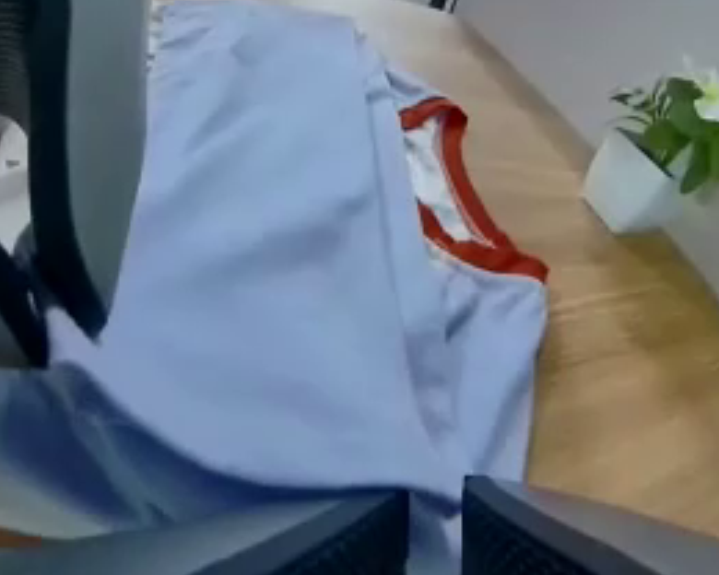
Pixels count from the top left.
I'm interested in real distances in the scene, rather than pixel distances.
How much is the distance from the point at (557,396) to the point at (510,103)? No need to be exact. -> 35 cm
Which is the more faraway one, the point at (551,385) or the point at (590,87)? -> the point at (590,87)
Along the viewing direction, how far away is the point at (557,396)? No need to be exact. -> 18 cm
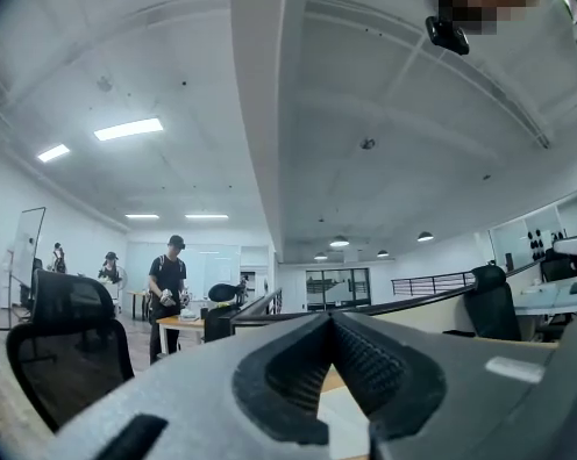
How much is the distance from the point at (376,84) to the point at (308,187)? No need to be exact. -> 267 cm
Which is the more faraway one, the point at (312,112) or the point at (308,187)? -> the point at (308,187)
Along the viewing direction, how far away is the point at (306,258)? No need to be exact. -> 672 cm
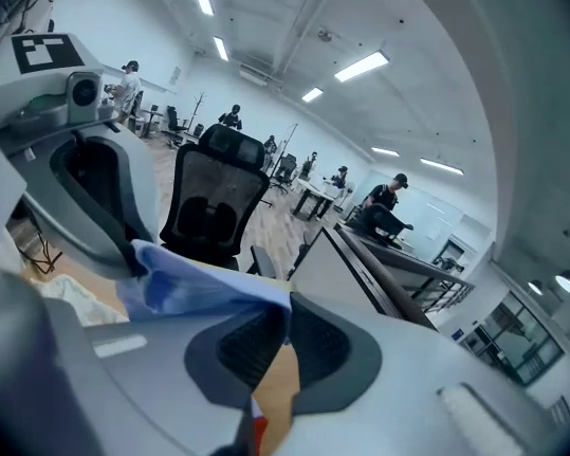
How much is the distance from the point at (374,89) to the point at (337,205)? No need to be exact. -> 389 cm
Which is the more faraway one, the point at (415,295) or the point at (207,119)? -> the point at (207,119)
Along the viewing direction, how far away is the point at (367,172)? No need to be exact. -> 560 cm
